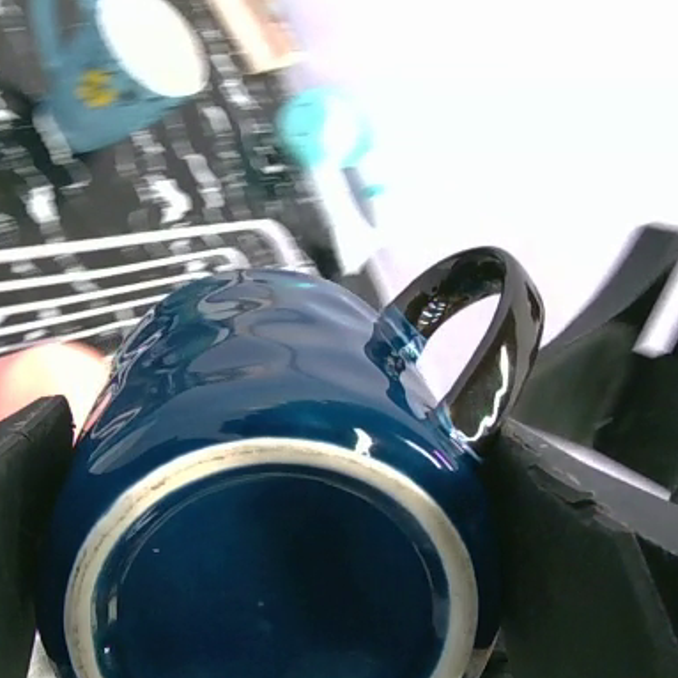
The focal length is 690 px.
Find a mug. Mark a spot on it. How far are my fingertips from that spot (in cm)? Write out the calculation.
Where the fingertips would meet: pixel (275, 418), depth ~ 14.9 cm
Mug: pixel (268, 570), depth ~ 11.2 cm
Ahead = object depth - fingertip depth = 11.2 - 14.9 = -3.7 cm
Right of the fingertips ~ -0.1 cm
Down from the fingertips ~ 2.0 cm
Straight-line distance = sqrt(ahead**2 + right**2 + down**2) = sqrt((-3.7)**2 + (-0.1)**2 + 2.0**2) = 4.2 cm
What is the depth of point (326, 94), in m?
0.692
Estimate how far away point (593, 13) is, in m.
0.676
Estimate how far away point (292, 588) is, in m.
0.113
